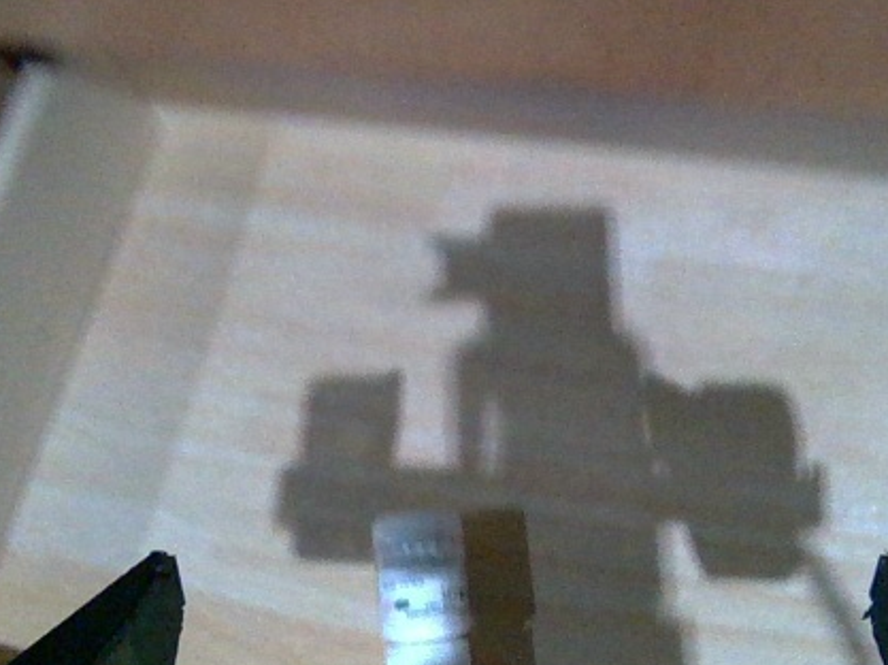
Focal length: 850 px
Prompt: my fingertips and the medicine bottle at [424, 602]: how far apart? A rough figure will do.
Response: 18 cm

